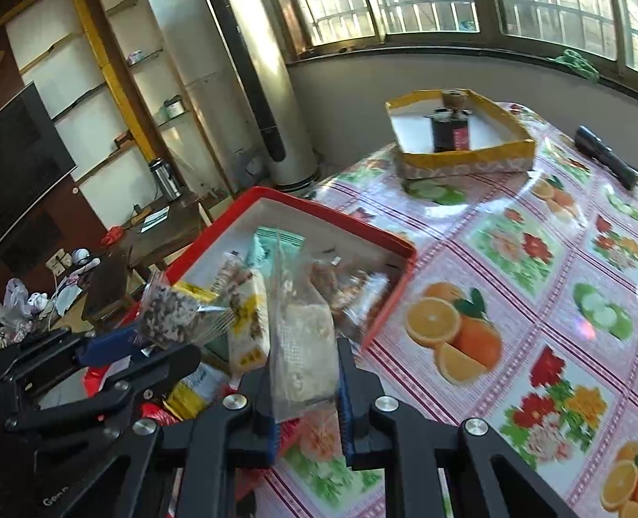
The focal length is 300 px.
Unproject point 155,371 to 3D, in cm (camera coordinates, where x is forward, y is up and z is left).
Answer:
(12.7, -5.7, 8.4)

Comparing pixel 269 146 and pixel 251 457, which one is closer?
pixel 251 457

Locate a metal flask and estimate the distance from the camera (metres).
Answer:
[165,178], 1.617 metres

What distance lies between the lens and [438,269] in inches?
9.56

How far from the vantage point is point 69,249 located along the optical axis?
145.3 centimetres

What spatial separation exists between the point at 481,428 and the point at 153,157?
6.660 feet

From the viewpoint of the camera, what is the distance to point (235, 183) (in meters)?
2.114

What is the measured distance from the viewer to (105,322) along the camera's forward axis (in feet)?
3.155

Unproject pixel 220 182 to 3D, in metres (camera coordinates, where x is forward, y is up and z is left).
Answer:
(2.013, 0.563, 0.708)

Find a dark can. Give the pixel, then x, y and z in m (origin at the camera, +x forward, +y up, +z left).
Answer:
[451,132], at (0.339, 0.168, -0.175)

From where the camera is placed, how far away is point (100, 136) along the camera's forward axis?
4.489 ft

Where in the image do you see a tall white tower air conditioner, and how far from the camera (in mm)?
[254, 72], 1505 mm

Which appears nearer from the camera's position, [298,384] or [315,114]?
[298,384]

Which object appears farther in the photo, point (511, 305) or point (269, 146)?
point (269, 146)

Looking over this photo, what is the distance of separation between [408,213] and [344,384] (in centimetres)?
24.5

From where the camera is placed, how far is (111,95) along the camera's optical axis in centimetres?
127.2

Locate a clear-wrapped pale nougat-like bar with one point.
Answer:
[307,341]

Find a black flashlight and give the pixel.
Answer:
(605,156)

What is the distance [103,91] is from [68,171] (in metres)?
0.541

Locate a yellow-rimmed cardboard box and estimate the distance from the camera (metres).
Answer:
[465, 161], 0.302 metres

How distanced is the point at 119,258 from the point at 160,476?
57.21 inches

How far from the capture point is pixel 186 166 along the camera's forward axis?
1.813 metres

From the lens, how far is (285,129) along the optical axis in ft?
5.828
